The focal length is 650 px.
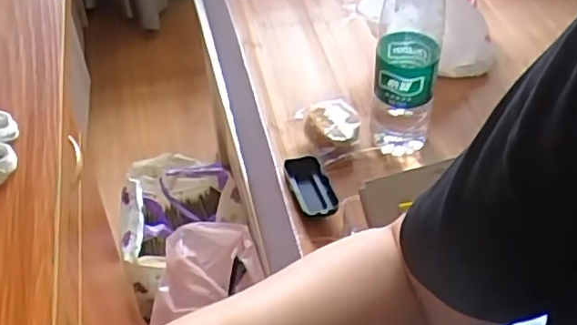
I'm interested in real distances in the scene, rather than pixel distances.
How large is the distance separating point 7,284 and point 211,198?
3.056 feet

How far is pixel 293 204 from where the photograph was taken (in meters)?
0.86

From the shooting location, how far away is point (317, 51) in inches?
46.86

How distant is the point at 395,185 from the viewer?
79.4 cm

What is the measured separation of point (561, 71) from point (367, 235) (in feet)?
0.60

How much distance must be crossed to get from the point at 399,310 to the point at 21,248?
0.24 meters

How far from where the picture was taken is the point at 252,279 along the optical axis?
90.9 cm

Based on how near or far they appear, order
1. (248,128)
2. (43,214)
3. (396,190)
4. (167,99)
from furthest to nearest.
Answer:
(167,99) > (248,128) > (396,190) > (43,214)

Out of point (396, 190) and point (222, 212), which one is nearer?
point (396, 190)

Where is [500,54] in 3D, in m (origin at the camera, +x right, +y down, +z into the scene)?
(0.358, -0.182, 1.088)

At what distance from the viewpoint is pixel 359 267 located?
385mm

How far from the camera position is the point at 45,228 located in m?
0.41

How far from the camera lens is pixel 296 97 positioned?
1.17m

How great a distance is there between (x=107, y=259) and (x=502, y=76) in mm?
717

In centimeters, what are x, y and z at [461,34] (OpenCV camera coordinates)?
(28.3, -20.8, 105.2)

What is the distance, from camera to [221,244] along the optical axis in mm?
993

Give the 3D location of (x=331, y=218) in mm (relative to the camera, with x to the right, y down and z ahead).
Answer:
(57, 74, 846)

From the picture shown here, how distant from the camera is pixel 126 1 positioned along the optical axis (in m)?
2.06

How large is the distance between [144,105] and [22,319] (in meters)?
1.32

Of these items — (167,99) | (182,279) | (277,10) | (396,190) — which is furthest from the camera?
(167,99)

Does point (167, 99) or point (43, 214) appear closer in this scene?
point (43, 214)

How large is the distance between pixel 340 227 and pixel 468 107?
337 millimetres

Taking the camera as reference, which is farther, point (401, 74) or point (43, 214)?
point (401, 74)
